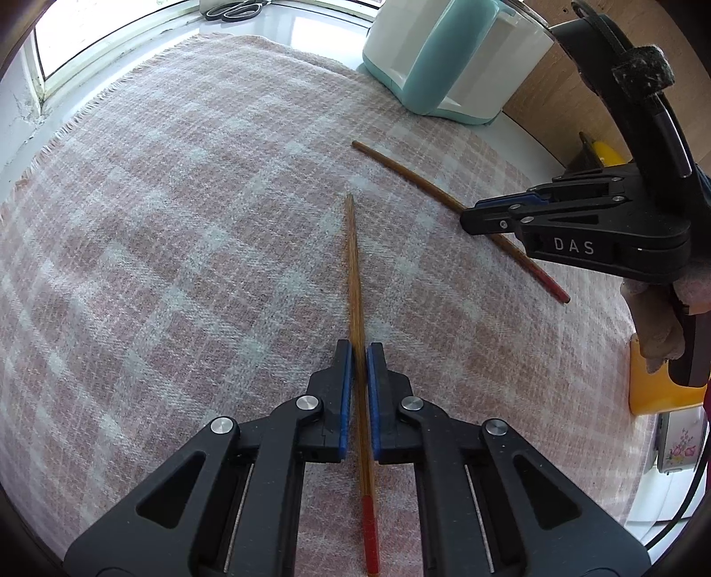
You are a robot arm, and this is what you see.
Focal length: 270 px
Query: Do you think the point at (389, 436) or the point at (478, 286) is closer to the camera? Tell me briefly.
Result: That's the point at (389, 436).
Query: Identify whichever of the point at (286, 330) and the point at (485, 339) lies farther from the camera. Tell me briefly.
Result: The more distant is the point at (485, 339).
Query: Say which is nearer to the lens: the point at (240, 329) or the point at (476, 304). Tell me briefly.
Result: The point at (240, 329), it seems.
Query: Tell me the distance from the camera to the point at (437, 150). [centimeters] Tell me briefly.
Result: Looks like 20.0 centimetres.
Query: The point at (286, 330) and the point at (389, 436): distance? [centimeters] Tell me briefly.
Result: Roughly 7.2 centimetres in a straight line.
Query: I'm wondering how far the point at (478, 286) is from the point at (240, 329). [centimeters] Tell me briefly.
Result: They're about 14.2 centimetres apart.
